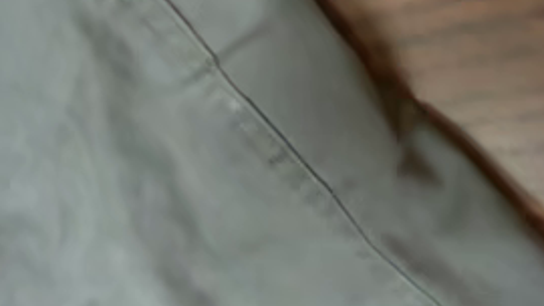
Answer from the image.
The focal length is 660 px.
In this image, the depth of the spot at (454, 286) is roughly 20.7 cm.
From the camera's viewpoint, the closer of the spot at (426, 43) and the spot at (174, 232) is the spot at (426, 43).
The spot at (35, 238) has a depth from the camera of 25.9 cm.
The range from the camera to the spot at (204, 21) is 19.2 cm.
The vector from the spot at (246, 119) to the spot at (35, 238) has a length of 11.1 cm.
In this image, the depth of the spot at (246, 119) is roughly 20.3 cm.
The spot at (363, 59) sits 18.3 cm from the camera.
